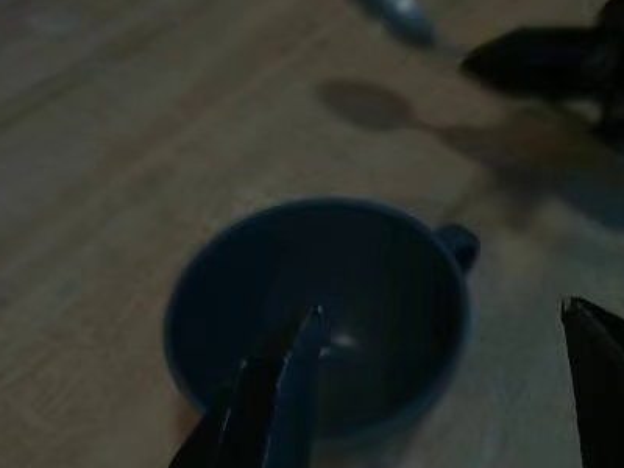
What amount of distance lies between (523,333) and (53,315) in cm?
19.9

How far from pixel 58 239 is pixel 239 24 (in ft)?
0.691

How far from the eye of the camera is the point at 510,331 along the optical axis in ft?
0.838

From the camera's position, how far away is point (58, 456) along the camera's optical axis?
9.46 inches

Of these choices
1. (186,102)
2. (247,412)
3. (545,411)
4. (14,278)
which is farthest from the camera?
(186,102)

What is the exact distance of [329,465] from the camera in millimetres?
225

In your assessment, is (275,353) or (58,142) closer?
(275,353)

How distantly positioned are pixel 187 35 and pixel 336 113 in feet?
0.448

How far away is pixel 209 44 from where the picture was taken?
0.436 m

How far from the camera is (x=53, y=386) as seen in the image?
26.1 cm

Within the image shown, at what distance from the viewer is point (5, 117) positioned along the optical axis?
390 mm

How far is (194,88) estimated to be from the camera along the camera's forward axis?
400mm

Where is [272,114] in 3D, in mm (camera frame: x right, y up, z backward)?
(-22, 69, -377)

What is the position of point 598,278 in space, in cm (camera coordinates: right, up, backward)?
(12.7, -2.0, -27.0)

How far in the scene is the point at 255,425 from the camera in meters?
0.076

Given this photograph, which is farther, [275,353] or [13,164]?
[13,164]

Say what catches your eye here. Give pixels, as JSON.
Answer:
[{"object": "cup", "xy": [389, 283]}]

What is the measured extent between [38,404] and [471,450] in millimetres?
165
